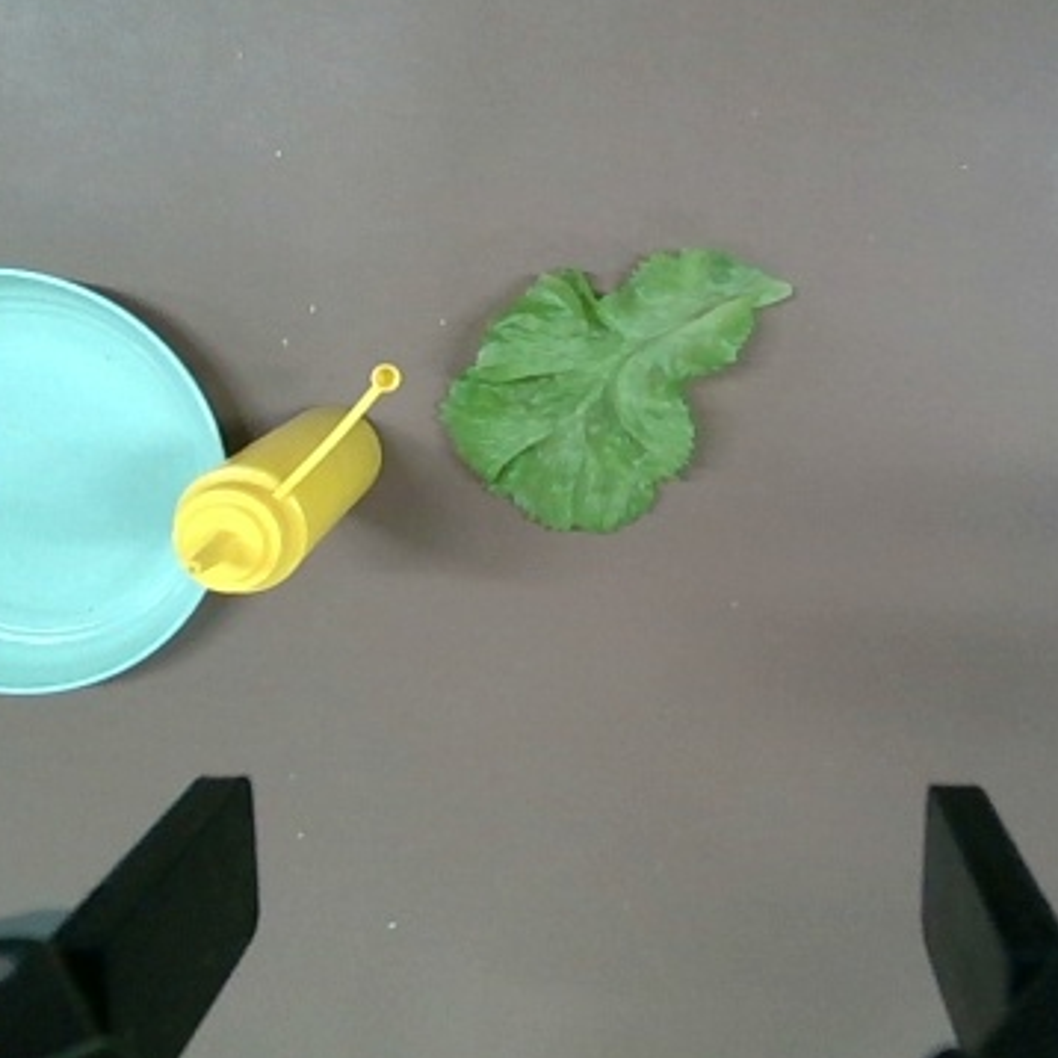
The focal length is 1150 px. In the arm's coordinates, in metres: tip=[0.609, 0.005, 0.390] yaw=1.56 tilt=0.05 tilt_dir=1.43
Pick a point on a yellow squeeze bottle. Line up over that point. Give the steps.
Yellow squeeze bottle: at (258, 509)
Going straight down, the gripper lands at: (604, 423)
Offset right in the image ~ -0.120 m
Offset up in the image ~ -0.006 m
Image right, in the arm's axes = (cos(yaw), sin(yaw)) = (cos(1.56), sin(1.56)) = (0.011, 1.000)
Image up, in the arm's axes = (-sin(yaw), cos(yaw)) = (-1.000, 0.011)
Move = offset right * image right + offset up * image up = -0.120 * (0.011, 1.000) + (-0.006) * (-1.000, 0.011) = (0.005, -0.120) m
Goal = tip + move = (0.609, 0.005) + (0.005, -0.120) = (0.614, -0.115) m
Distance to move = sqrt(0.005**2 + (-0.120)**2) = 0.120 m
Lined up already (within 0.02 m)? 0.120 >= 0.02, so no
